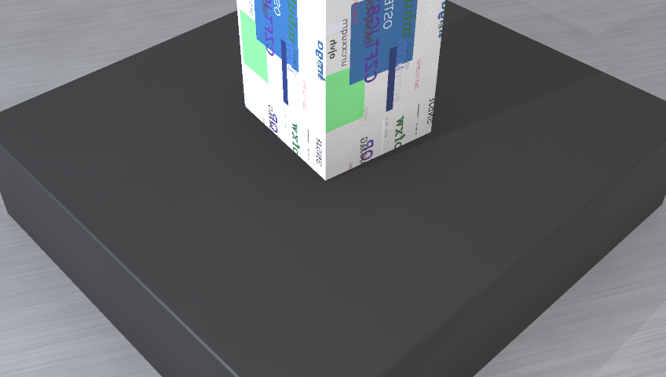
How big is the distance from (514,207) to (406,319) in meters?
0.078

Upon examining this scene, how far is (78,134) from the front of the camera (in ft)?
1.211

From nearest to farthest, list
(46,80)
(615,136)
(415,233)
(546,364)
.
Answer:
(415,233)
(546,364)
(615,136)
(46,80)

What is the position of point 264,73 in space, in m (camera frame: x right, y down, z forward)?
(-0.031, -0.051, 0.353)

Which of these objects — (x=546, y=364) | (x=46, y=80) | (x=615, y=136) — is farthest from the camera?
(x=46, y=80)

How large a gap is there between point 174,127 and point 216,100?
28 millimetres

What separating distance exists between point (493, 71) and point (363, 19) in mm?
129

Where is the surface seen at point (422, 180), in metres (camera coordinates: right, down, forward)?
(0.039, -0.004, 0.346)

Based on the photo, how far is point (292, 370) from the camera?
0.272 metres

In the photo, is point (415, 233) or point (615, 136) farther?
point (615, 136)

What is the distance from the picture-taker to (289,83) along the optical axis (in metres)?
0.337

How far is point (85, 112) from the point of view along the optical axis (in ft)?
1.253

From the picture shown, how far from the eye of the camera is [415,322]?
0.287 m

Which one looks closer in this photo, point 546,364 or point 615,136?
point 546,364

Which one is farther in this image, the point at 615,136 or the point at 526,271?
the point at 615,136

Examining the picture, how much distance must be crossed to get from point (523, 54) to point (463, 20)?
1.79 inches

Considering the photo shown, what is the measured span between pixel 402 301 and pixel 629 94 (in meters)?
0.182

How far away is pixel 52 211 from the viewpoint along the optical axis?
13.68 inches

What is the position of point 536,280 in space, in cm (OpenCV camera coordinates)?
(8.6, 3.9, 33.7)

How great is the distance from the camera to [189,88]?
398 millimetres

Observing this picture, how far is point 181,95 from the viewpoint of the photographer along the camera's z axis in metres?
0.393

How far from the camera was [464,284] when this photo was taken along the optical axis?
301mm

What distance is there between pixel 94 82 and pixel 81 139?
0.152 feet
